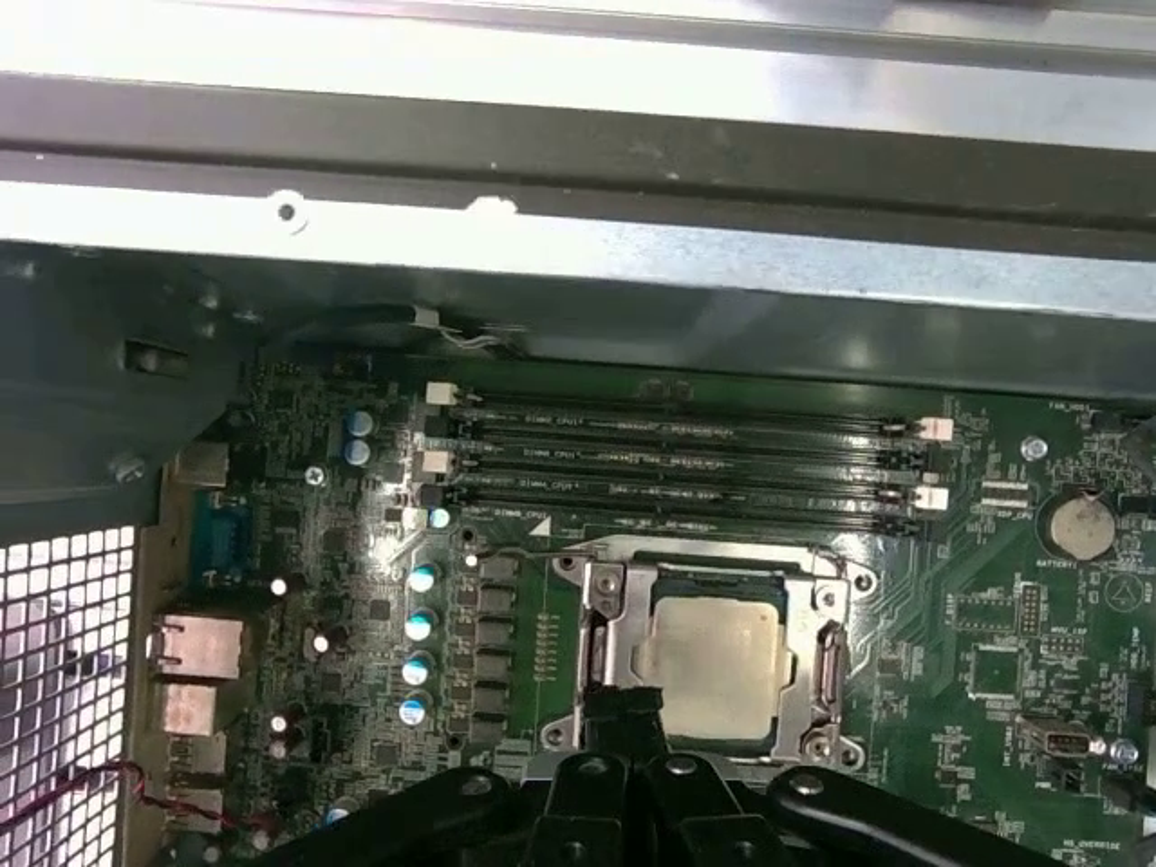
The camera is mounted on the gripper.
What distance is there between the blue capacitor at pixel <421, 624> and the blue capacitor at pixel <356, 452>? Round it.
About 6 cm, straight-line.
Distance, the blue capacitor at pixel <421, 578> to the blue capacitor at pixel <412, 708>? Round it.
Roughly 4 cm.
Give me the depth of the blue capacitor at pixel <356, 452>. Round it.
I'd say 22 cm.
